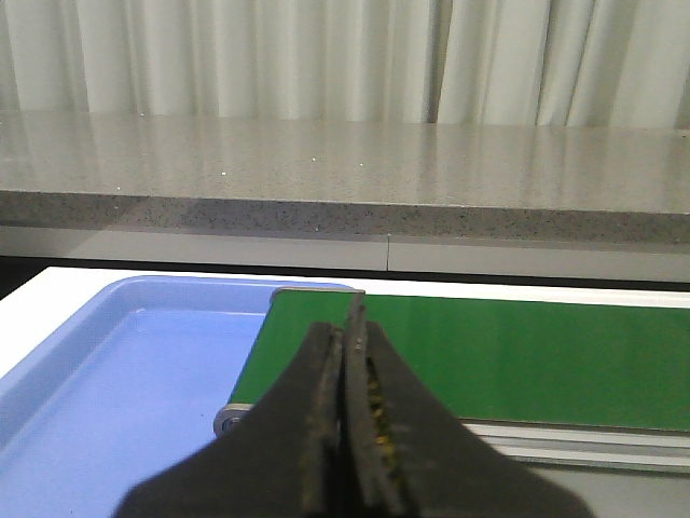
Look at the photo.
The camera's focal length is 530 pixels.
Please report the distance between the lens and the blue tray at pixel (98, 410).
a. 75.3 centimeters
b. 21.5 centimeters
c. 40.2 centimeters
c
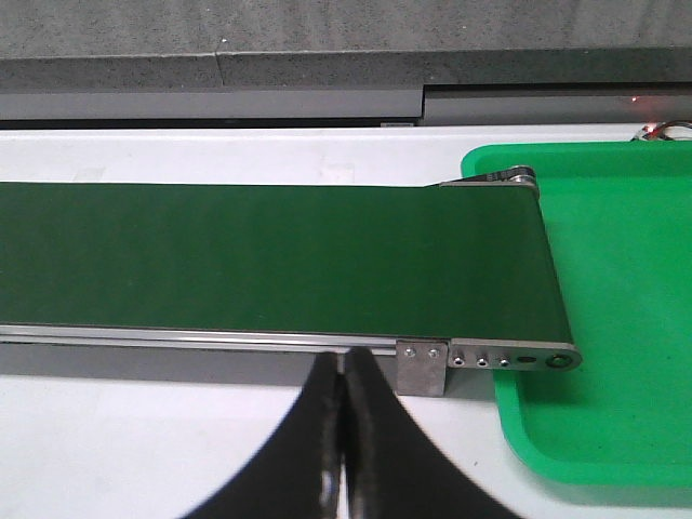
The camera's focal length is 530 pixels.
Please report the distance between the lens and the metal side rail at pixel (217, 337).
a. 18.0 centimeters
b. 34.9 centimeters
b
